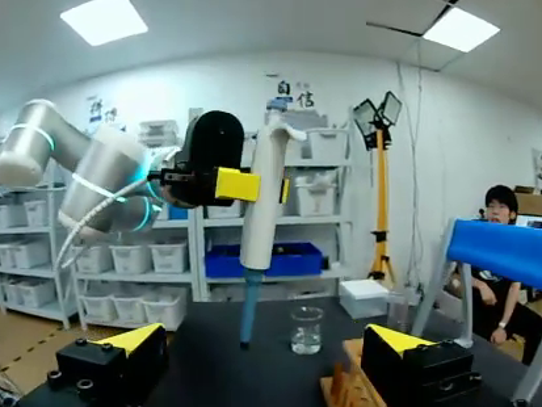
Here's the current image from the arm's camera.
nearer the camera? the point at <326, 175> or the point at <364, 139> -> The point at <326, 175> is closer.
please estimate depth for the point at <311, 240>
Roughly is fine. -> It's about 2.5 m away.
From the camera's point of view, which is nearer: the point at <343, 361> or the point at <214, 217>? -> It looks like the point at <343, 361> is nearer.
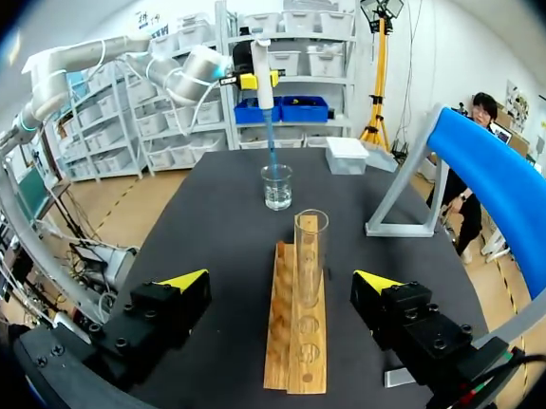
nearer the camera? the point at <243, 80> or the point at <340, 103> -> The point at <243, 80> is closer.
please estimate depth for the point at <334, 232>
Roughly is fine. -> It's about 0.4 m away.
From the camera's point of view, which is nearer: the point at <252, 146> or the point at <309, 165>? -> It looks like the point at <309, 165> is nearer.
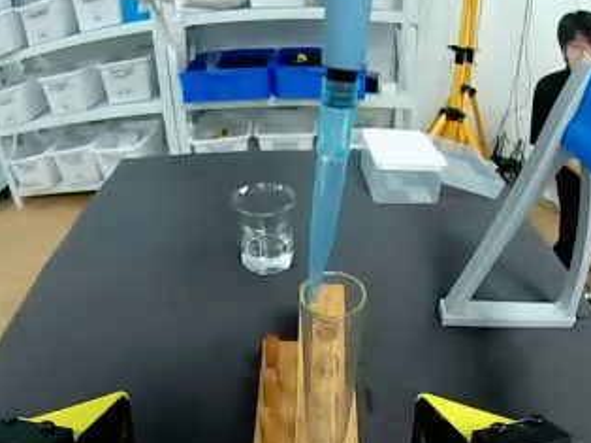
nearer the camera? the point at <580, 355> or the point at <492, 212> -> The point at <580, 355> is closer.
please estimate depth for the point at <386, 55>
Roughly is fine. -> It's about 2.1 m away.
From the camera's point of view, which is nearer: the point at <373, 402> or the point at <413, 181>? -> It looks like the point at <373, 402> is nearer.
